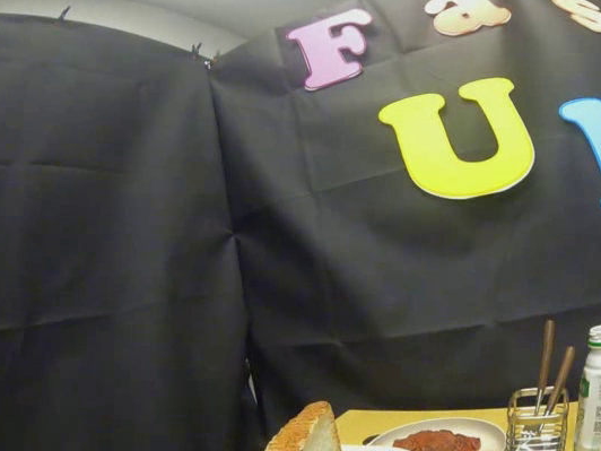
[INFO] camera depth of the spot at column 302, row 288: 0.826 metres.
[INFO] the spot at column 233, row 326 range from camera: 0.844 metres.
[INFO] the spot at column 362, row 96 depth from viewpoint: 0.838 metres.
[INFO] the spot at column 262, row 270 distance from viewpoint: 0.891 metres.
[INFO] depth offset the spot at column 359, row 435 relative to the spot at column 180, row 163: -0.365 metres.
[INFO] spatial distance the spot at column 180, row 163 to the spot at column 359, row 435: 0.806 metres.
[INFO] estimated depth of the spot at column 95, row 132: 0.738 metres.
